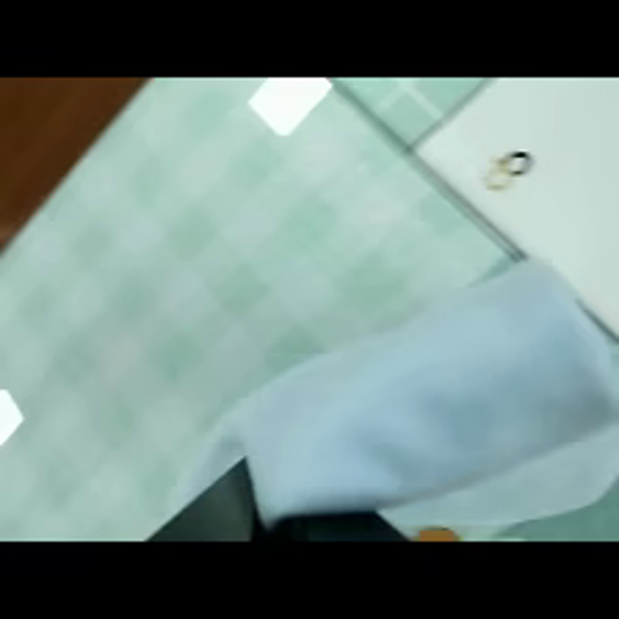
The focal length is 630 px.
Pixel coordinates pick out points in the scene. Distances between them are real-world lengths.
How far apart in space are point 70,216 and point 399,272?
34.0cm

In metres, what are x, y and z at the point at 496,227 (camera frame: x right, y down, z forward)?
(0.170, -0.087, 0.475)

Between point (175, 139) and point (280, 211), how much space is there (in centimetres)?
13.7

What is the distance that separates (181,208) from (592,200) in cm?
34.0

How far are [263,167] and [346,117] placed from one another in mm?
82

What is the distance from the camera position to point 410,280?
493 millimetres

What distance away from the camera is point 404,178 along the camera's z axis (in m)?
0.51

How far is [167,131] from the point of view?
1.982 feet

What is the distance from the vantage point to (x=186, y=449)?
55.1cm

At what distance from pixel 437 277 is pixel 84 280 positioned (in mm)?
339

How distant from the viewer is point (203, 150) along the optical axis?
1.921ft

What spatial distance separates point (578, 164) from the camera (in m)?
0.46

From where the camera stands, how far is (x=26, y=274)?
2.135 ft

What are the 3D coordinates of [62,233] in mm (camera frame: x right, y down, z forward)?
(-208, -112, 639)

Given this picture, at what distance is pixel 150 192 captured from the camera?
1.977ft

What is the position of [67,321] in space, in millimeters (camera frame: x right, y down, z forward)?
(-197, -22, 622)

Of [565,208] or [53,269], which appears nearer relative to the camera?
[565,208]

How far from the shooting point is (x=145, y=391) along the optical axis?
576 mm

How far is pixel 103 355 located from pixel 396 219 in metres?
0.30

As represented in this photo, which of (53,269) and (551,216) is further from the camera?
(53,269)
